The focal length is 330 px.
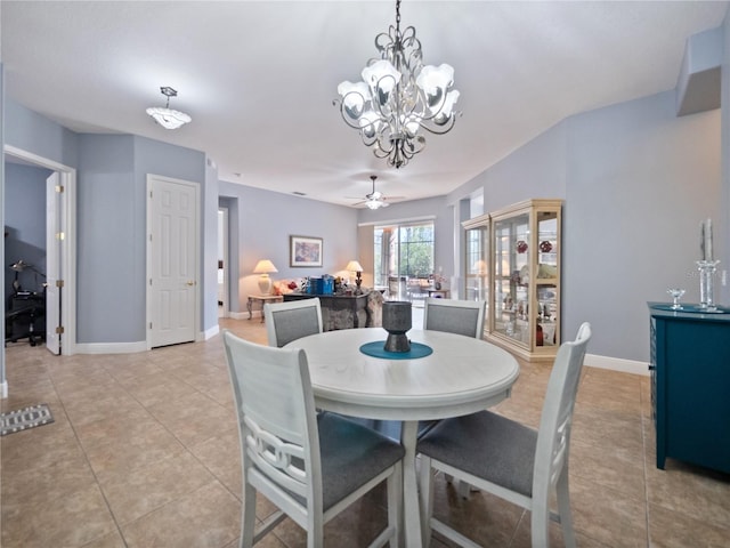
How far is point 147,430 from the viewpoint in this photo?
234cm

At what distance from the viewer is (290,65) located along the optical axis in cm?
269

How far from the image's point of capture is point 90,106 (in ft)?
11.2

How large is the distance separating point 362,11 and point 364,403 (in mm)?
2322

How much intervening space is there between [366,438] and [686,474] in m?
1.91

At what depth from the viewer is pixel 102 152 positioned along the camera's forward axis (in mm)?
4203

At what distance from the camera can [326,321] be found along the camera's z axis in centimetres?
511

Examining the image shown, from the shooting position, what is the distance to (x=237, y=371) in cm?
114

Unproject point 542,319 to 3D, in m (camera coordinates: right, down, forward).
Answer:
(2.14, 0.54, 3.98)

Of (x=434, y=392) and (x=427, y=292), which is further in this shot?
(x=427, y=292)

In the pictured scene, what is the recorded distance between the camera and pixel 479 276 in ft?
17.6

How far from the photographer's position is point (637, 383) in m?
3.18

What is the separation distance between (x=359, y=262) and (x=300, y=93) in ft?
21.2

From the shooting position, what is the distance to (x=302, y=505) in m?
1.07

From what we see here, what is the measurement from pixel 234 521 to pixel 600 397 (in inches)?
117

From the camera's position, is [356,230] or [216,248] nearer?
[216,248]

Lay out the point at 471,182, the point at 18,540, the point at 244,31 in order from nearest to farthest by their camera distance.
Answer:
the point at 18,540
the point at 244,31
the point at 471,182

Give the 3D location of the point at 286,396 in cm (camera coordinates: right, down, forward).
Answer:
(-23, 37, 99)

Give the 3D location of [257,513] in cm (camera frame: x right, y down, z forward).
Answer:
(-52, 116, 160)

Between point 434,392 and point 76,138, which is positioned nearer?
point 434,392

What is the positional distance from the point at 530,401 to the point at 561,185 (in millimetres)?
2519

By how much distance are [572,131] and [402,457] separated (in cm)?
398

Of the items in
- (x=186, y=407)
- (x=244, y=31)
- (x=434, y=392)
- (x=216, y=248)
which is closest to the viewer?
(x=434, y=392)
